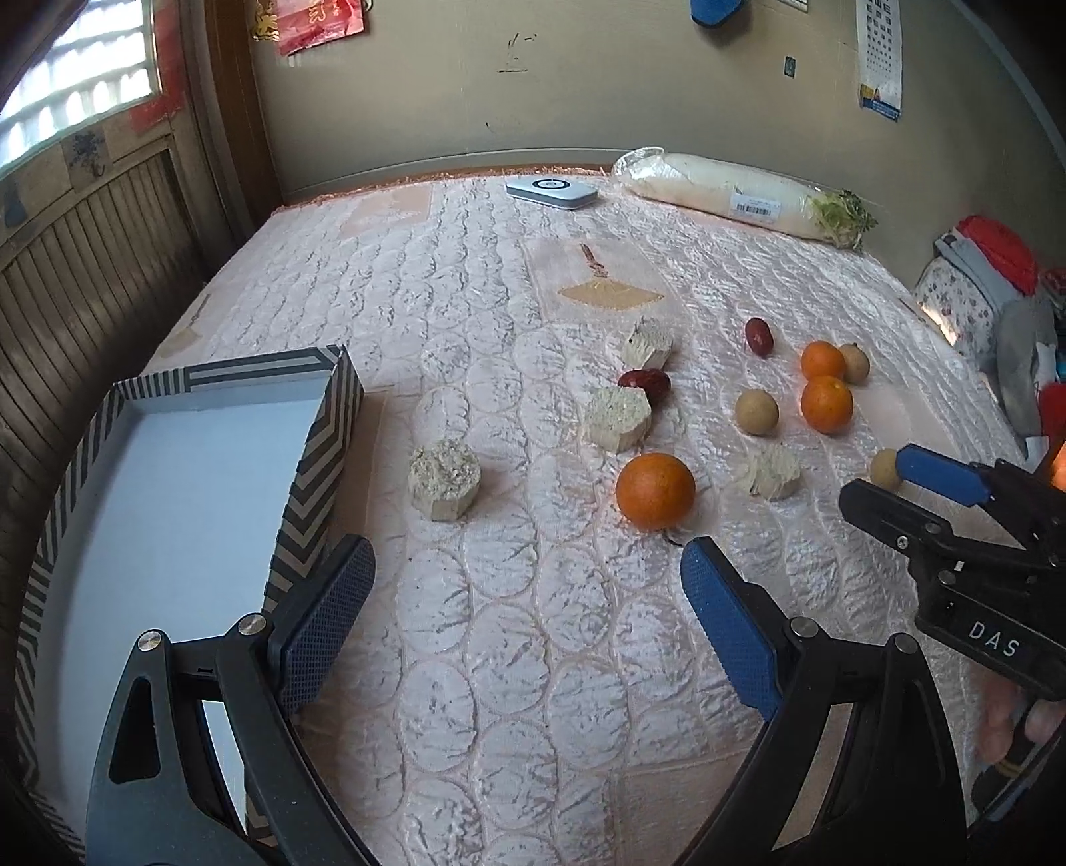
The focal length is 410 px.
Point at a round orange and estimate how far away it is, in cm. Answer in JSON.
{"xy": [657, 485], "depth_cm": 15.0}
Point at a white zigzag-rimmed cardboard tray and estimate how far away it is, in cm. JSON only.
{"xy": [198, 488], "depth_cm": 17.8}
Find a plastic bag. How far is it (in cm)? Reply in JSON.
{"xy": [745, 194], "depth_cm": 35.0}
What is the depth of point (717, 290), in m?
0.287
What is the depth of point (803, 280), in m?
0.312
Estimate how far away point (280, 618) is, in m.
0.070
